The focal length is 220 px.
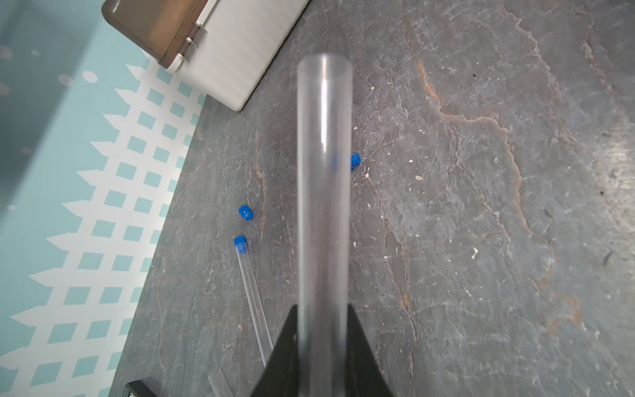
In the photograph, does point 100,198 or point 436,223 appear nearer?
point 436,223

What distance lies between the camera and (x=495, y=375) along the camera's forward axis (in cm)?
14.6

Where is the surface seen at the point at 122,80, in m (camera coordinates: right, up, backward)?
(-0.442, 0.233, -0.492)

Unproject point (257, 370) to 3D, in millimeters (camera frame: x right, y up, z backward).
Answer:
(-73, -190, -252)

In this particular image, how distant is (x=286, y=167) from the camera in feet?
1.069

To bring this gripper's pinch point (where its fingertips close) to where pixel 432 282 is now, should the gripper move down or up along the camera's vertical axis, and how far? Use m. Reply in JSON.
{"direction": "down", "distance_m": 0.019}

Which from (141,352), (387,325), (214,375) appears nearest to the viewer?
(387,325)

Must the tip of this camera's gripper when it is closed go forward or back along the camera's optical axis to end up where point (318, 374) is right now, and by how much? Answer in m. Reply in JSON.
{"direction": "back", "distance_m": 0.031}

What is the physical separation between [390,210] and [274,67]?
0.363 meters

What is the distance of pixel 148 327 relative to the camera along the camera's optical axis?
1.353 feet

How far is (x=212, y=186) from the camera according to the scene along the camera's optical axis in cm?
43.4

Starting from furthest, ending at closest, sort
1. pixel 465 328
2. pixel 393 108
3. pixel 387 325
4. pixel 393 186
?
pixel 393 108, pixel 393 186, pixel 387 325, pixel 465 328

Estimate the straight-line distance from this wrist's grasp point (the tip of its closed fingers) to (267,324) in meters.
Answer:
0.202

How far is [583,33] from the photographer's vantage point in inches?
6.85

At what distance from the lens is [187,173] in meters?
0.518

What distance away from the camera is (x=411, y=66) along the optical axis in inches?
10.05

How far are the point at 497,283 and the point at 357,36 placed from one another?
329 millimetres

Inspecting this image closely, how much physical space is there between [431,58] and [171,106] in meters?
0.607

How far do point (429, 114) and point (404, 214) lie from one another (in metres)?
0.100

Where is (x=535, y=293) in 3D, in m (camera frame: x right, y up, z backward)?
(0.142, -0.063, -0.147)

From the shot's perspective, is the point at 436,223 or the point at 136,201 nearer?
the point at 436,223

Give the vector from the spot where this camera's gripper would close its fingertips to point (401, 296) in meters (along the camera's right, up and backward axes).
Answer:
(0.069, -0.034, -0.096)

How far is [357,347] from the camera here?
0.067 meters

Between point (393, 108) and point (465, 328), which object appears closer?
point (465, 328)

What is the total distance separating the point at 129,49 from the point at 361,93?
1.859 ft

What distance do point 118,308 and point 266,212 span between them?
1.425 feet

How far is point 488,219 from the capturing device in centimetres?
17.3
